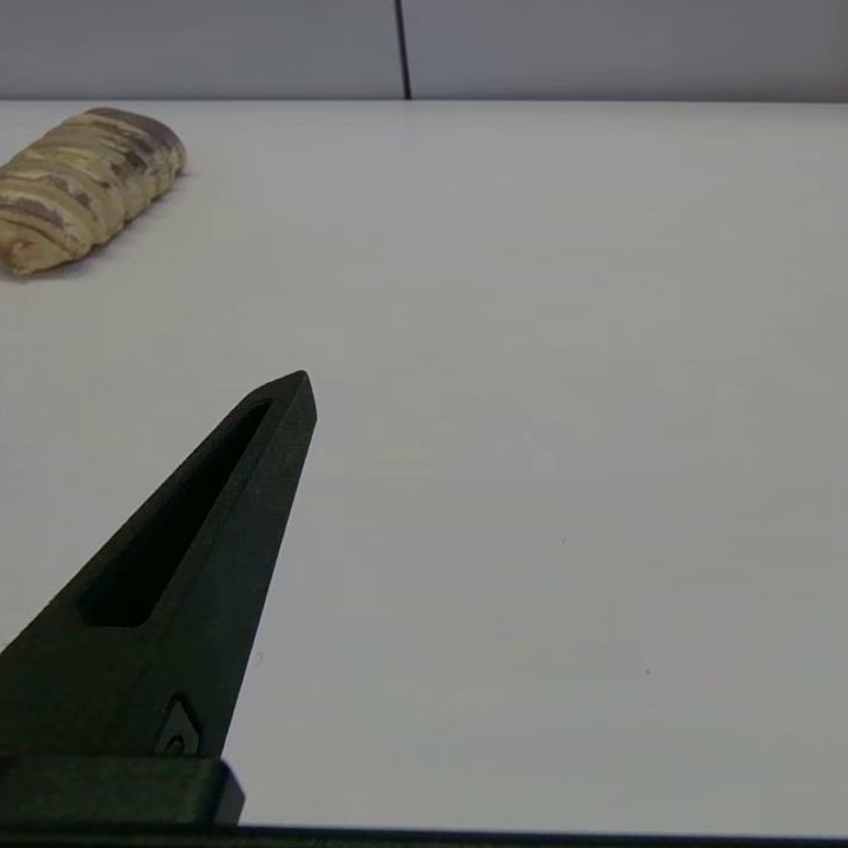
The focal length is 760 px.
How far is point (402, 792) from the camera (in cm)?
23.2
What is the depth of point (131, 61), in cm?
59.7
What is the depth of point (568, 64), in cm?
58.3
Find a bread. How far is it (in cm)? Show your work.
Pixel: (58, 201)
Edges: (36, 141), (111, 236)
Size in the image = √((111 - 36)² + (236 - 141)²) = 121 px
Real size ≈ 6.4 cm
Distance = focal length · real size / size in the image = 760 · 6.4 / 121 = 40.2 cm
